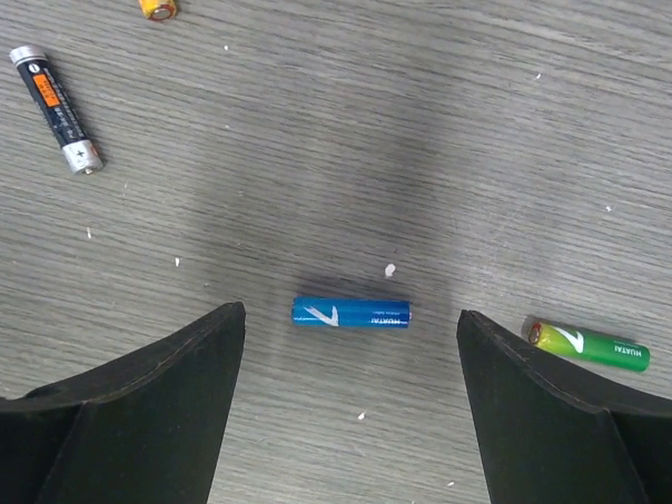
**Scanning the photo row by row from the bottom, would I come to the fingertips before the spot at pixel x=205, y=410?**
No.

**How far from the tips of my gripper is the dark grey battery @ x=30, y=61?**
13.5 cm.

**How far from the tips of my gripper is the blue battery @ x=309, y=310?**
1.6 cm.

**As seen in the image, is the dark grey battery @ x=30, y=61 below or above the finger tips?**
Above.

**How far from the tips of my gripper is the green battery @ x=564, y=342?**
7.9 cm.

